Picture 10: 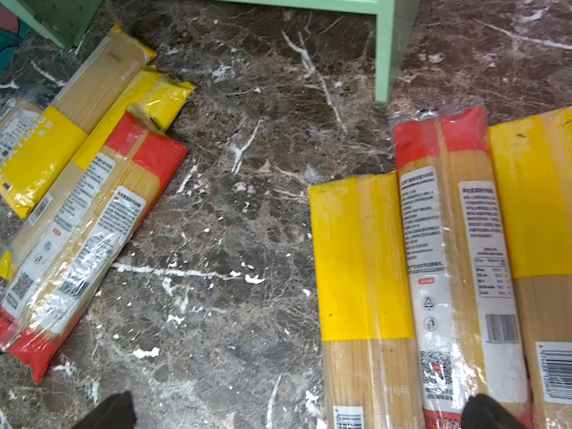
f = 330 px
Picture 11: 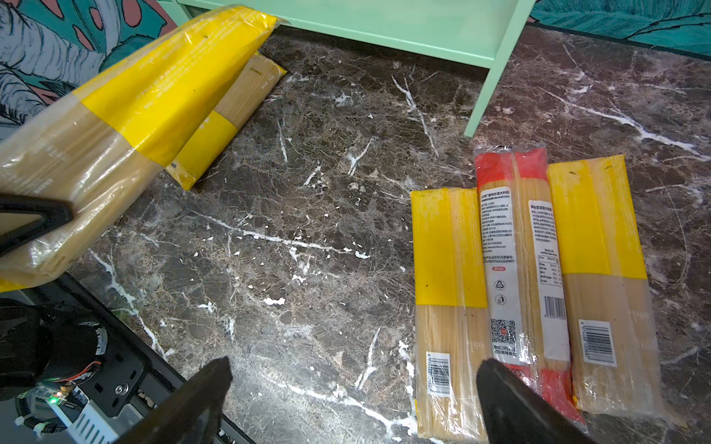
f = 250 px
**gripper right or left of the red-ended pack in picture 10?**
Right.

